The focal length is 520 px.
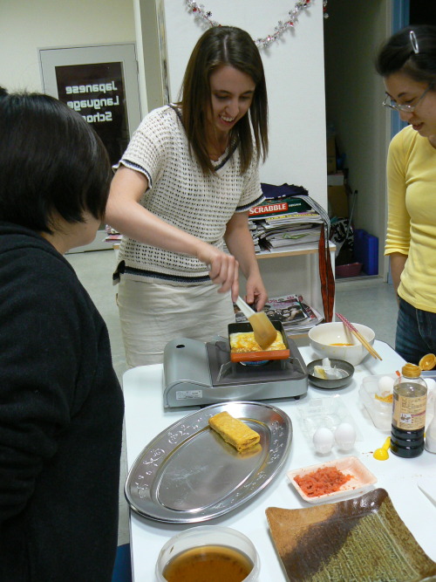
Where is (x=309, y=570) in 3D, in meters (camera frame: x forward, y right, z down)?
(0.78, 0.14, 0.41)

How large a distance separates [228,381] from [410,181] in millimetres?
791

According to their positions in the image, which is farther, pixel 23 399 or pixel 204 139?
pixel 204 139

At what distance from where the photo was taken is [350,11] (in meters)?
4.22

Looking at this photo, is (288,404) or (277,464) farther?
(288,404)

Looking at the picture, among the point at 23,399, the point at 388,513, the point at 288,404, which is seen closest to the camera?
the point at 23,399

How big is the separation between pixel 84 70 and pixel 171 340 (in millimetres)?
4712

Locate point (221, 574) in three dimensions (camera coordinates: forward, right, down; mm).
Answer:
(772, 6, 418)

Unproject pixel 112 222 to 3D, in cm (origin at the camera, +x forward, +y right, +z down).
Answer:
(137, -28, -18)

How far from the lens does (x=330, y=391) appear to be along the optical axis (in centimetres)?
130

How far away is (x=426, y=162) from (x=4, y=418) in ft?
4.17

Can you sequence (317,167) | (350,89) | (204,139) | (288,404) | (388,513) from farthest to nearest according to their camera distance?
(350,89), (317,167), (204,139), (288,404), (388,513)

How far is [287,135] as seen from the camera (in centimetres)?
269

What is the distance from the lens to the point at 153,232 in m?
1.35

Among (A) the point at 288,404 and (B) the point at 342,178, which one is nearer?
(A) the point at 288,404

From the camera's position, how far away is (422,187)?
1446mm

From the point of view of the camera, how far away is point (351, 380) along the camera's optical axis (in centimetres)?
134

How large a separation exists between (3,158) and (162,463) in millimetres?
660

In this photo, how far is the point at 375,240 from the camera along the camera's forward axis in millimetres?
4281

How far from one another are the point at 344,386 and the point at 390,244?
591 millimetres

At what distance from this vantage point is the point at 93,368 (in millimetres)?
730

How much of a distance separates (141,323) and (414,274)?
0.82 m

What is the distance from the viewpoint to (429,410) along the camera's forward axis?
116 cm
